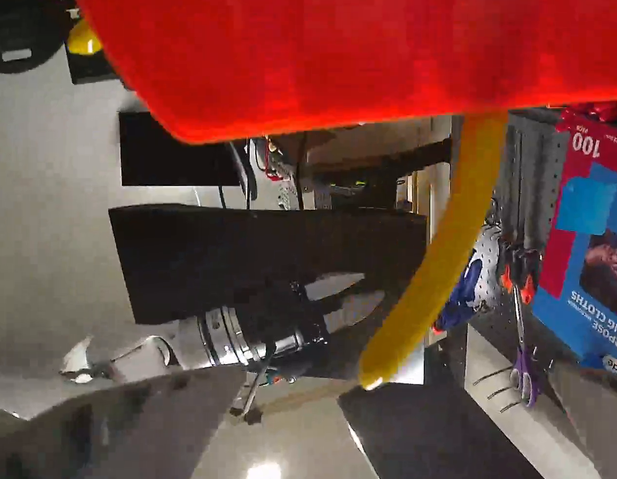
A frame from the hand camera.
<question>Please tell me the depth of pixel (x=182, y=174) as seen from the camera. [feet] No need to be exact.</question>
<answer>8 feet</answer>
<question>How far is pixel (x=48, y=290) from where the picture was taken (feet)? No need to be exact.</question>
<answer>9 feet</answer>
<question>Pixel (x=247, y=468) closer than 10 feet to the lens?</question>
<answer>yep</answer>
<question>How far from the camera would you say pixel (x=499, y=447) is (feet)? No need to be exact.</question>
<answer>3 feet</answer>
